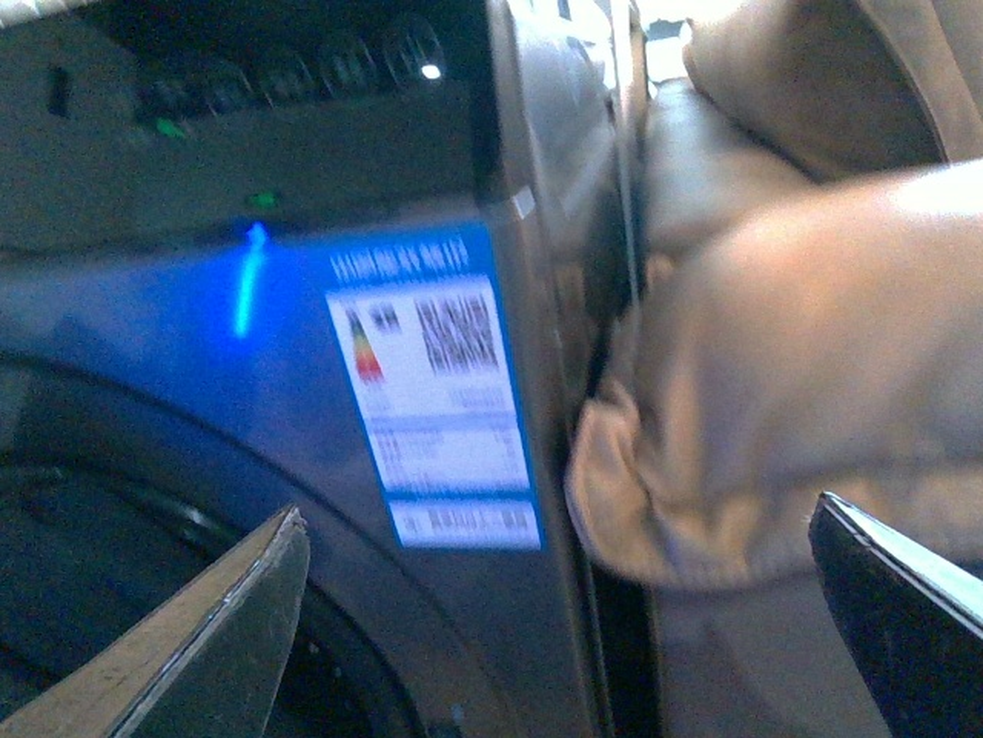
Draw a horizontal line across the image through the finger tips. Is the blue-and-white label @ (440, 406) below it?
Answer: No.
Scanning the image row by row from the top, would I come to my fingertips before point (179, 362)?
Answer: No.
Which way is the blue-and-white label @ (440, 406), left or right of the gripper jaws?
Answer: Left, judging by the image.
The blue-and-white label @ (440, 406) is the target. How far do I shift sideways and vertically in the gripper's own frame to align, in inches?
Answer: Move the gripper 1.1 in to the left and 2.3 in down.
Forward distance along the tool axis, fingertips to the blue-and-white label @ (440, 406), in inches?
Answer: Approx. 4.8 in.
